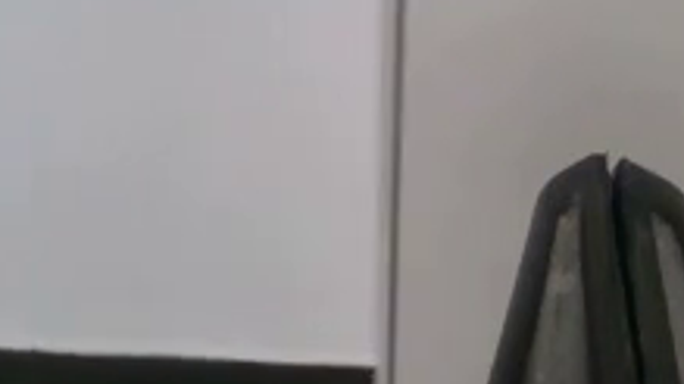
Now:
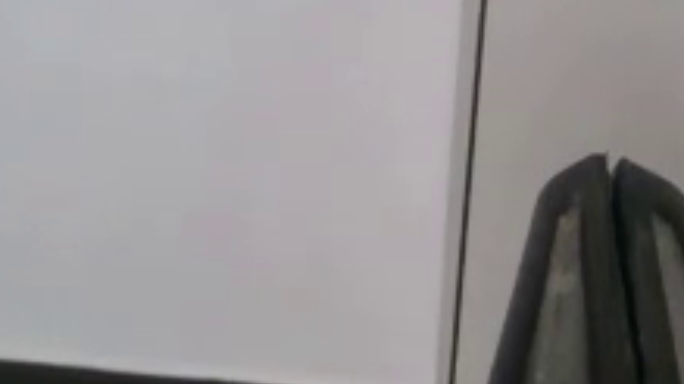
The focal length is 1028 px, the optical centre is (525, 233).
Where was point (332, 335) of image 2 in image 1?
[279, 306]
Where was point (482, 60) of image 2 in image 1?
[406, 10]
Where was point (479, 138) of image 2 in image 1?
[407, 86]
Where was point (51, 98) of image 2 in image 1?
out of view
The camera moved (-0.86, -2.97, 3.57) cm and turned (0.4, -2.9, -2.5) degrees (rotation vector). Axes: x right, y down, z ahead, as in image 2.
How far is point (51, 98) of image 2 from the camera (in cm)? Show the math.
In image 1: out of view, so can't triangulate
Depth ≈ 83.3 cm
